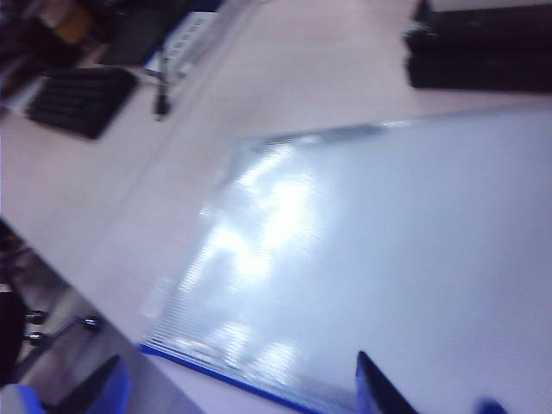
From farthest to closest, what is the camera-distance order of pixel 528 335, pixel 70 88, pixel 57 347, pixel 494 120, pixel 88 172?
1. pixel 57 347
2. pixel 70 88
3. pixel 88 172
4. pixel 494 120
5. pixel 528 335

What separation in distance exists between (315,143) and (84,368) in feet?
5.129

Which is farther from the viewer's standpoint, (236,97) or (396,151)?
(236,97)

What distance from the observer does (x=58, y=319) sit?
68.66 inches

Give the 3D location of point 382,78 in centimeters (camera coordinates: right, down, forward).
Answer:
(9.8, -12.4, 38.2)

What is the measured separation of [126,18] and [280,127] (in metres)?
0.702

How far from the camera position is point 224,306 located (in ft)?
1.115

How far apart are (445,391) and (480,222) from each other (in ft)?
0.356

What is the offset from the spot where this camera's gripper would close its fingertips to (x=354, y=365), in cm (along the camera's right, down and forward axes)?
(5.7, 6.7, 16.1)

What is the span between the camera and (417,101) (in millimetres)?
344

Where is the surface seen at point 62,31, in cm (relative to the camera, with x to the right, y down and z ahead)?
(-51.3, -40.9, 92.3)

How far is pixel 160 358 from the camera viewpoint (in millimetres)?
348

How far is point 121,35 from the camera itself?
87.5cm

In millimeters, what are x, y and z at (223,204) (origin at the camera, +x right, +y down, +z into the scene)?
(-60, -1, 410)

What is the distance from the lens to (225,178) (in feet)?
1.414

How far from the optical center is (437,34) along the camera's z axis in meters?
0.308

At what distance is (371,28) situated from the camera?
17.02 inches

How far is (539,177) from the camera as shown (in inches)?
10.06

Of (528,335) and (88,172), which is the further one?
(88,172)

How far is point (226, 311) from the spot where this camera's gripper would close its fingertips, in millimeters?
248

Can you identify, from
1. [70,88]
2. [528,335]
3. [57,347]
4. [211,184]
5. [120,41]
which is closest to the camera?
[528,335]

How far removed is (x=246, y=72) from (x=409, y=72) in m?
0.250

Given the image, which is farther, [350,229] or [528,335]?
[350,229]

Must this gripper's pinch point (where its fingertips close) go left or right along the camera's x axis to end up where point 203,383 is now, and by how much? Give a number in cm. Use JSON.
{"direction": "left", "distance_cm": 5.2}

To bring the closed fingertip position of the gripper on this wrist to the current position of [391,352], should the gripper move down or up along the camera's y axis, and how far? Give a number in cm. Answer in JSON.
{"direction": "down", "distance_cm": 5.5}

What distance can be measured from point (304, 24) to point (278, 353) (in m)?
0.410

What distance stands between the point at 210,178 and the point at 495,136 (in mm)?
287
